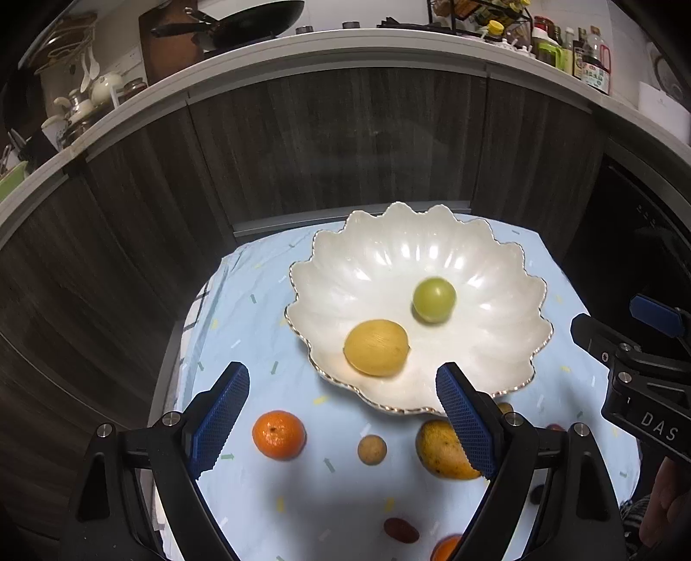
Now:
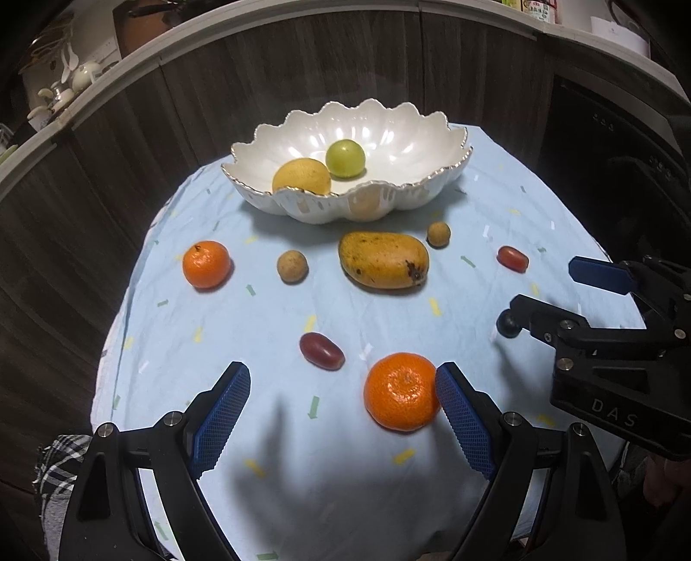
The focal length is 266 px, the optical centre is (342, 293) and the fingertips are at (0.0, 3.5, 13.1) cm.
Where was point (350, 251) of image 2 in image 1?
[433, 453]
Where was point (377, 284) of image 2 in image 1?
[451, 478]
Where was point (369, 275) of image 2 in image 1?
[447, 475]
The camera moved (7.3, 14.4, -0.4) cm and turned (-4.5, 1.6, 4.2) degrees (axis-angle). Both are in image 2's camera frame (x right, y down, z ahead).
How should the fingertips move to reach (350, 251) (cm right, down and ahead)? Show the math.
Same point in image 1: (433, 453)
Lens distortion: too large to triangulate
Depth ≈ 19.9 cm
Right of the camera = (x - centre x) × depth / focal length = (350 - 342) × 19.9 / 266 = 0.6 cm
Down from the camera = (y - centre y) × depth / focal length = (251 - 293) × 19.9 / 266 = -3.1 cm
Offset = (right, down, depth) - fingertips = (0.6, -3.1, 19.9) - (0.0, 3.5, 13.1) = (0.6, -6.6, 6.8) cm
If I closed now, would that point be between the fingertips? no
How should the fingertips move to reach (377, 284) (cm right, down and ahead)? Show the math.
Same point in image 1: (451, 478)
Lens distortion: too large to triangulate
Depth ≈ 19.2 cm
Right of the camera = (x - centre x) × depth / focal length = (377 - 342) × 19.2 / 266 = 2.5 cm
Down from the camera = (y - centre y) × depth / focal length = (284 - 293) × 19.2 / 266 = -0.6 cm
Offset = (right, down, depth) - fingertips = (2.5, -0.6, 19.2) - (0.0, 3.5, 13.1) = (2.5, -4.1, 6.1) cm
If I closed now, would that point be between the fingertips? no
